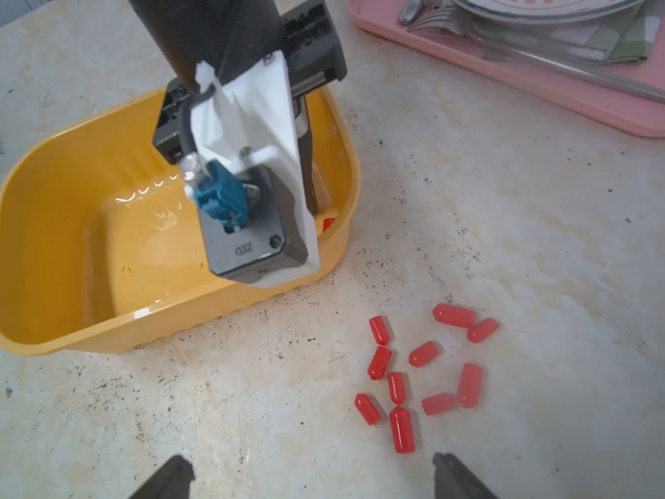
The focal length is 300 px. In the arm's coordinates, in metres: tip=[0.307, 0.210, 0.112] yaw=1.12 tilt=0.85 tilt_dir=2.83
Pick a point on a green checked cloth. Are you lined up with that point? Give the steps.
Green checked cloth: pixel (613, 38)
Going straight down, the gripper lands at: (341, 435)
Offset right in the image ≈ 0.210 m
Offset up in the image ≈ 0.257 m
Image right, in the arm's axes = (cos(yaw), sin(yaw)) = (cos(1.12), sin(1.12)) = (0.436, 0.900)
Image up, in the arm's axes = (-sin(yaw), cos(yaw)) = (-0.900, 0.436)
Move = offset right × image right + offset up × image up = 0.210 × (0.436, 0.900) + 0.257 × (-0.900, 0.436) = (-0.140, 0.301) m
Target = tip + move = (0.307, 0.210) + (-0.140, 0.301) = (0.167, 0.511) m
Distance to move = √((-0.140)² + 0.301²) = 0.332 m
Lined up (within 0.02 m)? 0.332 ≥ 0.02, so no
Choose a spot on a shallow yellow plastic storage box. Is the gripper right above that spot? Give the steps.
Shallow yellow plastic storage box: pixel (101, 279)
Going straight down, the gripper lands at: (341, 435)
Offset right in the image ≈ -0.200 m
Offset up in the image ≈ 0.109 m
Image right, in the arm's axes = (cos(yaw), sin(yaw)) = (cos(1.12), sin(1.12)) = (0.436, 0.900)
Image up, in the arm's axes = (-sin(yaw), cos(yaw)) = (-0.900, 0.436)
Move = offset right × image right + offset up × image up = -0.200 × (0.436, 0.900) + 0.109 × (-0.900, 0.436) = (-0.185, -0.132) m
Target = tip + move = (0.307, 0.210) + (-0.185, -0.132) = (0.122, 0.078) m
Distance to move = √((-0.185)² + (-0.132)²) = 0.227 m
Lined up (within 0.02 m)? 0.227 ≥ 0.02, so no
